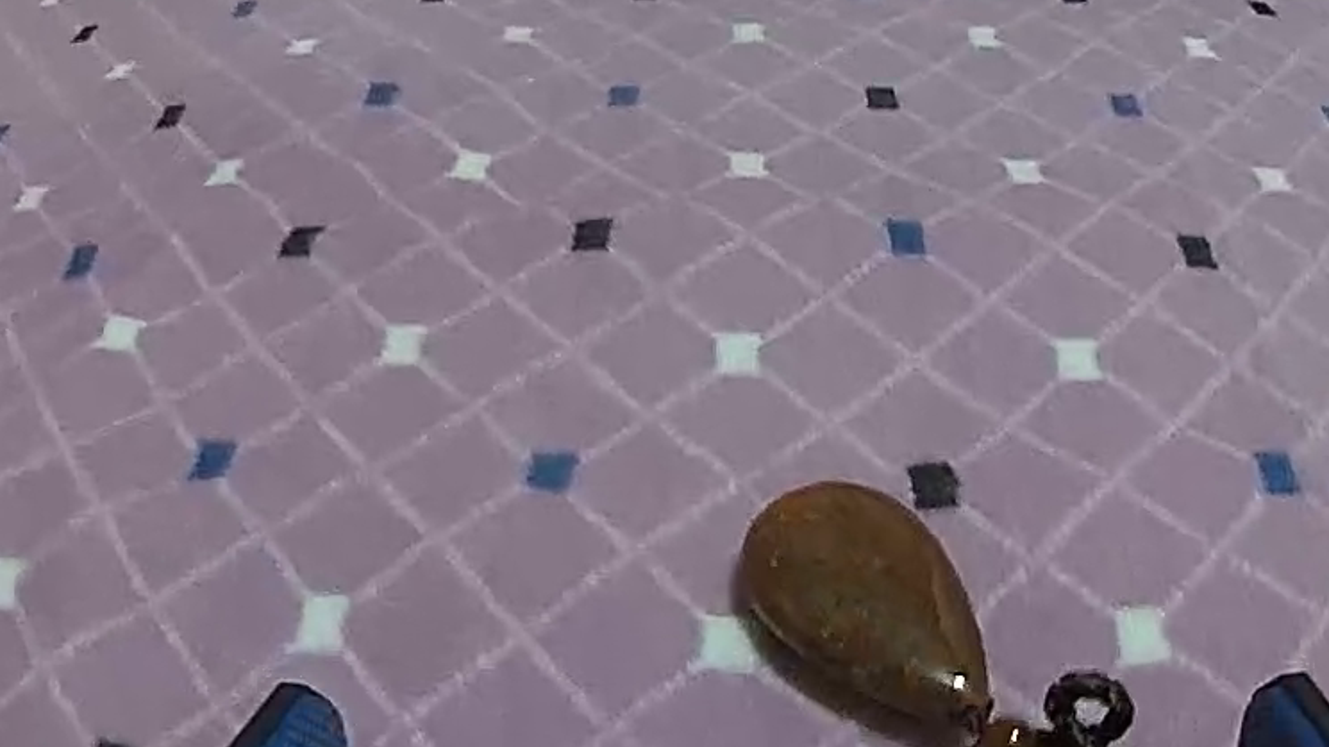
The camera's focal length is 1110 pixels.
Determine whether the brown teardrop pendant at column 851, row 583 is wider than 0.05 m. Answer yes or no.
No.
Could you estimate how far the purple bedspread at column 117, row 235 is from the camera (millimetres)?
186 mm.
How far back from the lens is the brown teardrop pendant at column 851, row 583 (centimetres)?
12.9 cm.
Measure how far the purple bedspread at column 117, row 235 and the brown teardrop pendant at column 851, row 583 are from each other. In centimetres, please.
15.8 cm.
